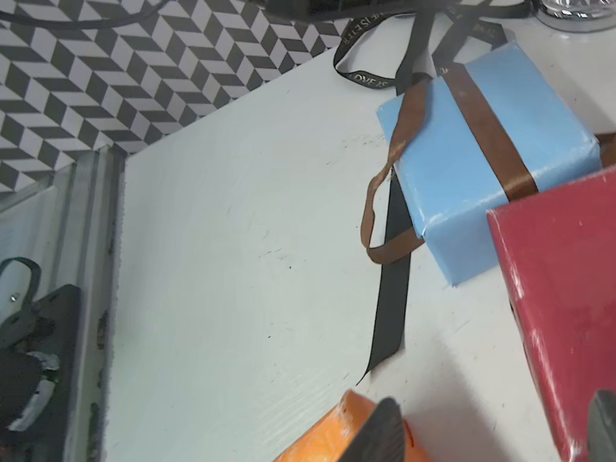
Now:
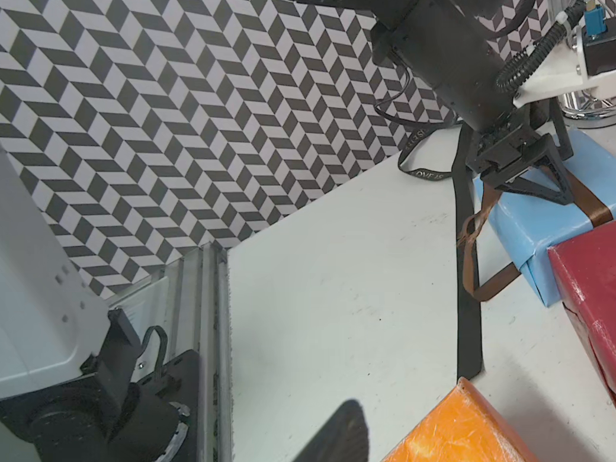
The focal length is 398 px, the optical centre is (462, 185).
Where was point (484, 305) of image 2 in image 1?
[413, 263]
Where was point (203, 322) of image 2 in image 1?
[91, 247]
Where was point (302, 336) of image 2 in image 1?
[199, 279]
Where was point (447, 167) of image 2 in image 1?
[391, 72]
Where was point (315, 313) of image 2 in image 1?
[218, 251]
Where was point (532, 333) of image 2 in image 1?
[467, 302]
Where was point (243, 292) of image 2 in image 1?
[139, 215]
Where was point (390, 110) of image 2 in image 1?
out of view
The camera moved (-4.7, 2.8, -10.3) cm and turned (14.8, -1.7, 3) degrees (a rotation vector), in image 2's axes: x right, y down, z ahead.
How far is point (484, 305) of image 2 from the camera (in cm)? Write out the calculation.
Same point in image 1: (413, 263)
Lens distortion: small, but non-square pixels can throw off triangulation
Depth by eye: about 40.9 cm
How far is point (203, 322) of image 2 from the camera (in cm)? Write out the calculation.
Same point in image 1: (91, 247)
Lens distortion: small, but non-square pixels can throw off triangulation
Depth by eye: about 49.3 cm
